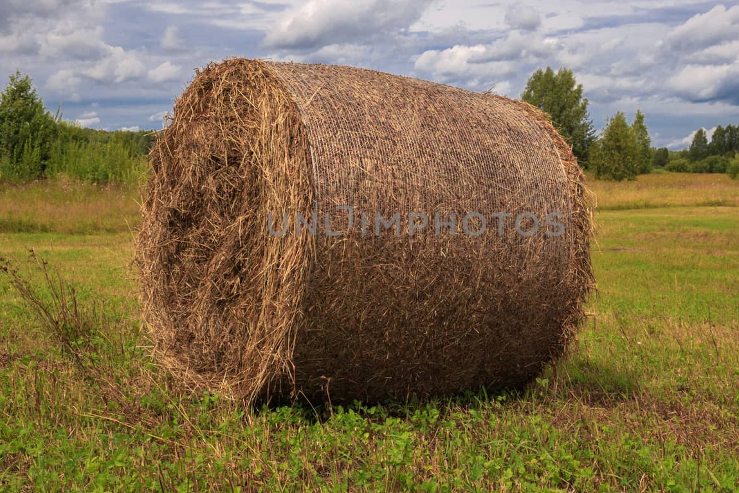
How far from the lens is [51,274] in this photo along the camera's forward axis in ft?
41.4

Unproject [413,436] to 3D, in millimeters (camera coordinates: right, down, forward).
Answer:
(305, 1307, 4935)

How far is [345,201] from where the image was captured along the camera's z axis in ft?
16.6

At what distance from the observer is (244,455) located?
188 inches

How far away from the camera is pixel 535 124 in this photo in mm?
6466

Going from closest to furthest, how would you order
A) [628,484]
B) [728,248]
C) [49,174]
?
1. [628,484]
2. [728,248]
3. [49,174]

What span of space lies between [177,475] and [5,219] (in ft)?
65.9

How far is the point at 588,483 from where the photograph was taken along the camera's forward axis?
4327 millimetres

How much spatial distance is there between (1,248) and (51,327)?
415 inches

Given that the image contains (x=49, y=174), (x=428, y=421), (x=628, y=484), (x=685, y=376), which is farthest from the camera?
(x=49, y=174)

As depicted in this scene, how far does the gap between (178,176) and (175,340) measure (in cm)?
154

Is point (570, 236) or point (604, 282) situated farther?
point (604, 282)

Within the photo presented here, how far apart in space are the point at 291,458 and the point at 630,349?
4.35 m

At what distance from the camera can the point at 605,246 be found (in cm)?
1862

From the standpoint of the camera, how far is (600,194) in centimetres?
4139

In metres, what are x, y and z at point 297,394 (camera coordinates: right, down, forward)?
(-0.56, 1.15, 5.63)

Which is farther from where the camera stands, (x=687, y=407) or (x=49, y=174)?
(x=49, y=174)

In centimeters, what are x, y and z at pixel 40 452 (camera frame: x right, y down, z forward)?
(-213, 133, 481)

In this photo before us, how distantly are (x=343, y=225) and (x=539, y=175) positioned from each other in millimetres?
1958

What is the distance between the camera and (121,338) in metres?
7.65

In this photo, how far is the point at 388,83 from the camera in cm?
603

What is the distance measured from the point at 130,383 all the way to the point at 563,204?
407 centimetres

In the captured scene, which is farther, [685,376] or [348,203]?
[685,376]
